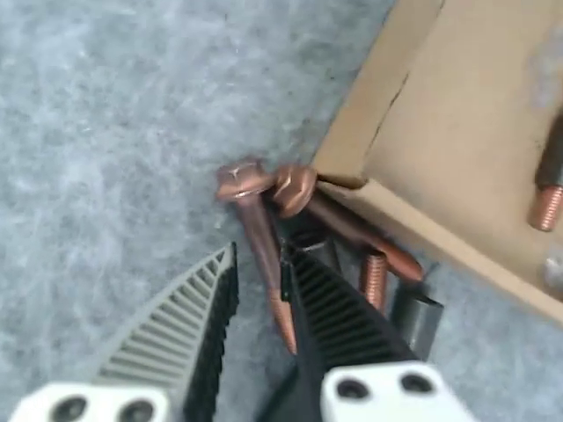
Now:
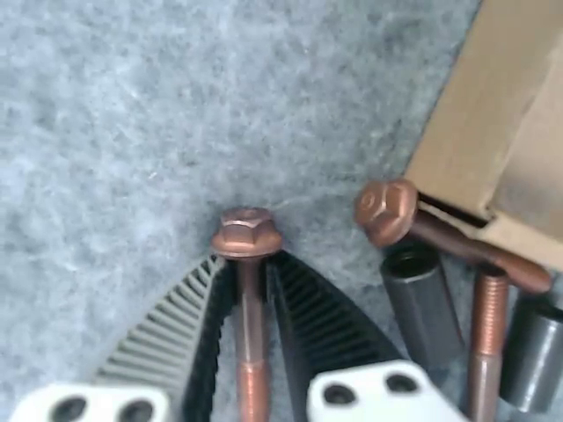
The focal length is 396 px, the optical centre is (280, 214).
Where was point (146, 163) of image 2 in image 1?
[81, 118]
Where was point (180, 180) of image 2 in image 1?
[111, 138]
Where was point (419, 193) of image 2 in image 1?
[318, 175]
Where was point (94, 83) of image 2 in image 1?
[44, 40]
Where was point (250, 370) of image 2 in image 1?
hidden
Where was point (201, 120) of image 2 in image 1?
[139, 88]
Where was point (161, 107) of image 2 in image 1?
[103, 71]
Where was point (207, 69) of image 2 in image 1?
[149, 47]
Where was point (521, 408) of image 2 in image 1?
hidden
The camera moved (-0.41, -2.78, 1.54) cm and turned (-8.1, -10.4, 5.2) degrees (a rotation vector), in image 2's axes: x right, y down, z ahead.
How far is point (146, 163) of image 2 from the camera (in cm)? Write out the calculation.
Match in image 1: (81, 118)
Lens distortion: small
With the camera's turn undone = (81, 118) rotated by (8.1, 10.4, -5.2) degrees = (148, 81)
Disparity in y = 81 − 163 = -82 px
Pixels from centre = 81 − 214 = -133 px
Depth = (focal length × move down − pixels from centre × move ahead) / disparity = (396 × (-2.78) − (-133) × 1.54) / (-82) = (-1100.88 − (-204.82)) / (-82) = -896.06 / (-82) = 10.9 cm
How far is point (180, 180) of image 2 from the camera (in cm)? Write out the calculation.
Match in image 1: (111, 138)
Lens distortion: small
With the camera's turn undone = (111, 138) rotated by (8.1, 10.4, -5.2) degrees = (178, 97)
Disparity in y = 97 − 180 = -83 px
Pixels from centre = 97 − 214 = -117 px
Depth = (focal length × move down − pixels from centre × move ahead) / disparity = (396 × (-2.78) − (-117) × 1.54) / (-83) = (-1100.88 − (-180.18)) / (-83) = -920.7 / (-83) = 11.1 cm
